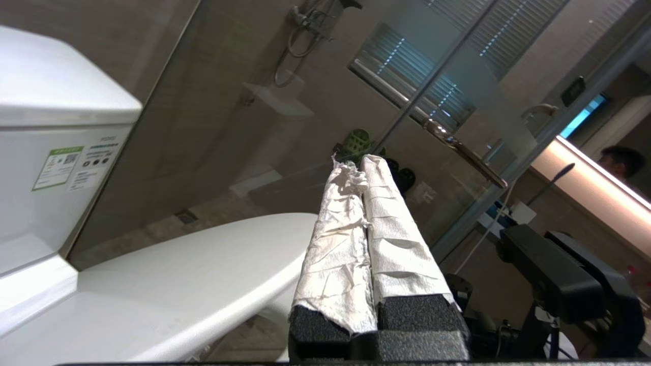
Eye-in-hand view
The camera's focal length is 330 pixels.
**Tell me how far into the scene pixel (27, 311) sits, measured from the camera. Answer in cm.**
Somewhere near 46cm.

